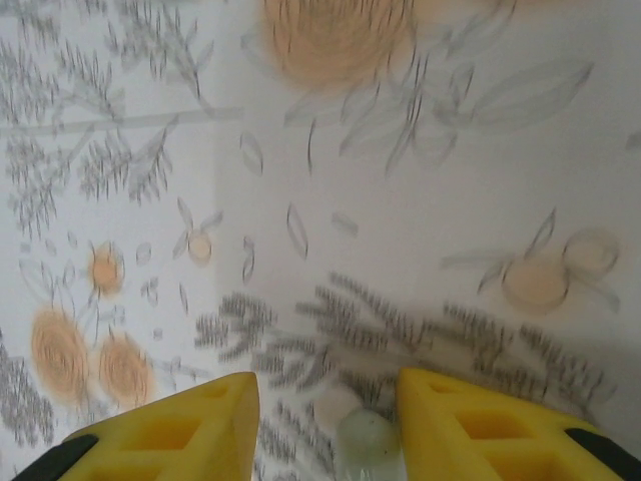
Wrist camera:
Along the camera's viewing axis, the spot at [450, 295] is 9 centimetres out.
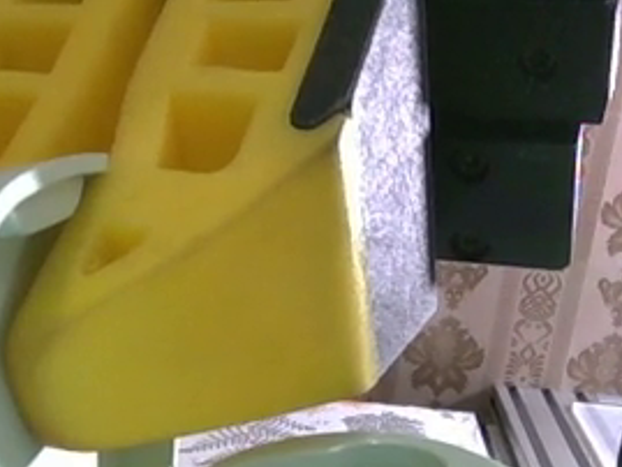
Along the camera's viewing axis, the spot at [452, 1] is 13 centimetres out.
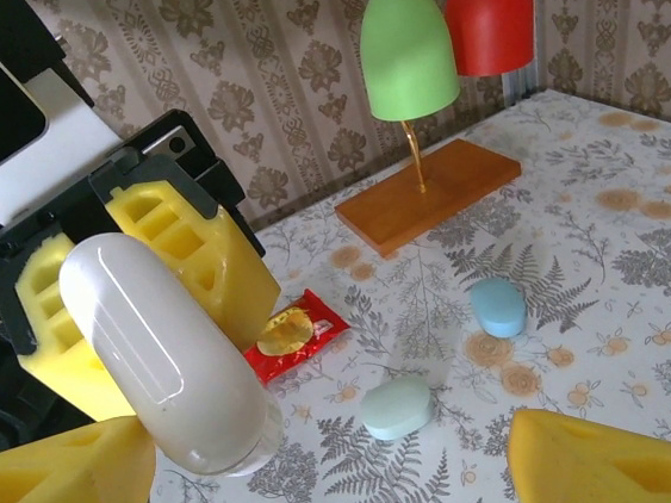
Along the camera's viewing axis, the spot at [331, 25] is 66 centimetres out.
